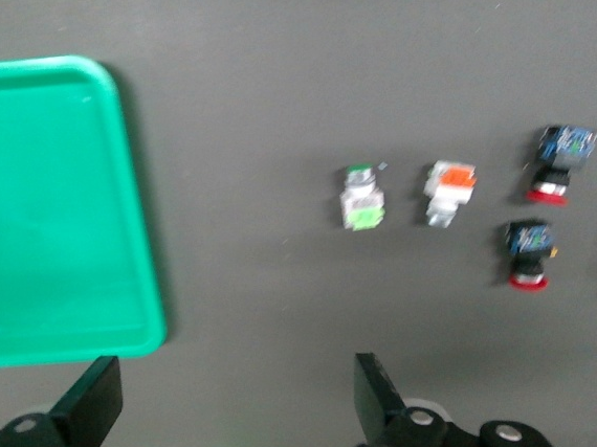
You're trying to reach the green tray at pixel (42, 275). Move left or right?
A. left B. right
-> A
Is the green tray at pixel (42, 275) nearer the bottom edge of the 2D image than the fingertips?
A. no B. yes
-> A
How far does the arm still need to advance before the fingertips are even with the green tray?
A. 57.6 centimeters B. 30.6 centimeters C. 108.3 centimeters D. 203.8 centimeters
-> B
